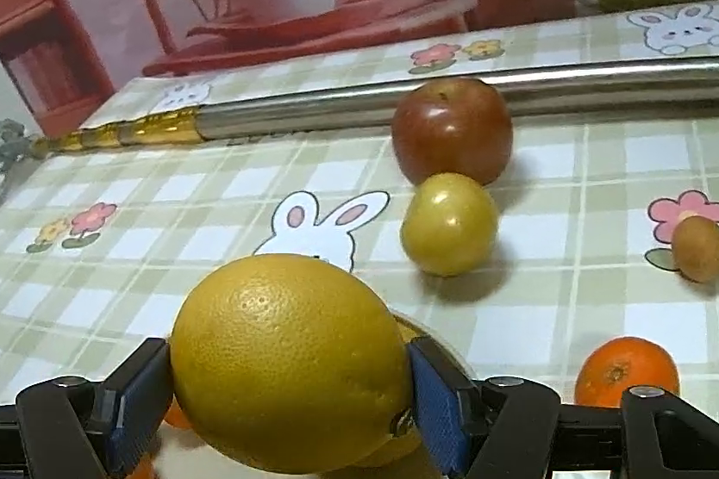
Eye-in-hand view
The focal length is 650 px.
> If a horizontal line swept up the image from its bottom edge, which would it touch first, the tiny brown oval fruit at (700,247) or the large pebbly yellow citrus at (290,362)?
The large pebbly yellow citrus
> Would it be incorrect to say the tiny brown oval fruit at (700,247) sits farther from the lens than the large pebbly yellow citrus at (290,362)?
No
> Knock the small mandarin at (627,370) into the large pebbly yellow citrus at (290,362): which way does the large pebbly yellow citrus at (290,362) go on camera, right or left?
Left
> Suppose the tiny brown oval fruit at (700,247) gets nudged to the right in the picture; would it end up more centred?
No
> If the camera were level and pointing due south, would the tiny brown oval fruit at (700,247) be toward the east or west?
West
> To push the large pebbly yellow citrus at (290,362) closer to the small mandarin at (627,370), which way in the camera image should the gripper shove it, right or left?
Right
